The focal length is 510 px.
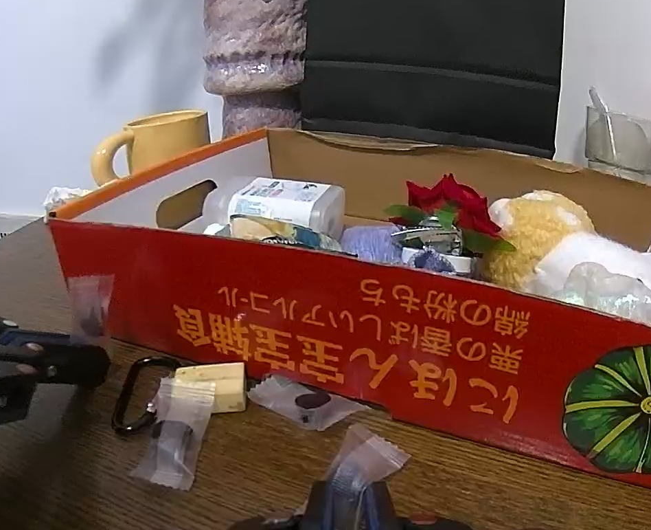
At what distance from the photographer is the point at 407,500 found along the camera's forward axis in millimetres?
164

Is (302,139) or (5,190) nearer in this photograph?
(302,139)

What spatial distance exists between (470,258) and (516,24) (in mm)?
265

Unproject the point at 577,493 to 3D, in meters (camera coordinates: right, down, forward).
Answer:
(0.095, 0.082, 0.161)

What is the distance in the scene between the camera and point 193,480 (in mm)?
173

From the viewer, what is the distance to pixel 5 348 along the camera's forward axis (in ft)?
0.544

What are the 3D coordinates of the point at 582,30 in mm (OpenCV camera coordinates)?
(272, -275, 472)

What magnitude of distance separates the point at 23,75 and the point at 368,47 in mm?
811

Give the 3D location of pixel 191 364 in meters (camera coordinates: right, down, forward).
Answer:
(-0.066, 0.047, 0.241)

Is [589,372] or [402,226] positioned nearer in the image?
[589,372]

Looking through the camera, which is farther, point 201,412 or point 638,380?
point 201,412

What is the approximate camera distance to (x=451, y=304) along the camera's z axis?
166mm

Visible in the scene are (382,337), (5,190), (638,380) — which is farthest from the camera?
(5,190)

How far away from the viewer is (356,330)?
189mm

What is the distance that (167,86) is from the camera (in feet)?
2.462

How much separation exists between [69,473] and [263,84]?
465 mm

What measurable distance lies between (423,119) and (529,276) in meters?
0.262

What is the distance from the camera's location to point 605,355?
148mm

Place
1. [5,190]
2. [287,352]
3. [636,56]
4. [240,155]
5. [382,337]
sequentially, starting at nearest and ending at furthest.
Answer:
[382,337], [287,352], [240,155], [636,56], [5,190]

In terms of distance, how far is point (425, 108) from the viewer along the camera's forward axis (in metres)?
0.477

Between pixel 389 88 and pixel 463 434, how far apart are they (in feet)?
1.262

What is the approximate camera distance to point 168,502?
0.540ft

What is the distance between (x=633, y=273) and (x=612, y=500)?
128 mm
